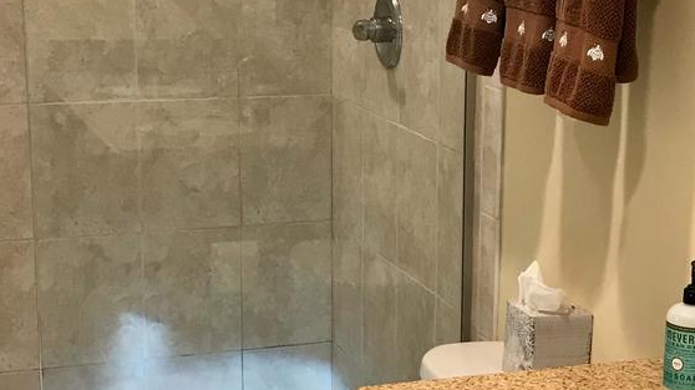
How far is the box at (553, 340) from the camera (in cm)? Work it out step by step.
Opposite edges: (504, 337), (592, 337)
True span ~ 14.7 cm
Span in pixels = 592 - 504 = 88 px
Focal length ~ 1550 px
Distance from the camera = focal length * true span / span in pixels = 1550 * 14.7 / 88 = 258.9 cm
